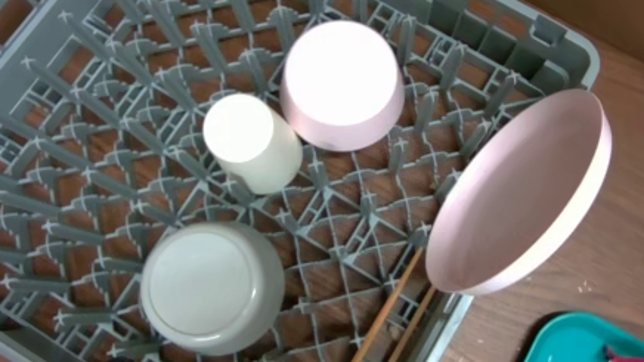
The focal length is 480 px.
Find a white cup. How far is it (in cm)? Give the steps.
Location: (213, 272)
Opposite edges: (141, 288), (282, 288)
Size in the image = 282 - 141 = 141 px
True size: about 11.1 cm
Distance = focal length * true size / size in the image = 480 * 11.1 / 141 = 37.8 cm
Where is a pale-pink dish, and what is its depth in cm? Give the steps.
Location: (340, 86)
Opposite edges: (342, 21), (342, 149)
Size in the image = 149 - 21 = 128 px
True size: about 11.2 cm
Distance = focal length * true size / size in the image = 480 * 11.2 / 128 = 42.0 cm
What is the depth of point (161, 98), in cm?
49.5
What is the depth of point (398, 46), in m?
0.487
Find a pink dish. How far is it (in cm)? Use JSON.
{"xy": [522, 197], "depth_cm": 38.8}
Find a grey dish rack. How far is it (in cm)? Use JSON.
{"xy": [58, 169], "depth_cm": 47.9}
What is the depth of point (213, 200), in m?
0.472
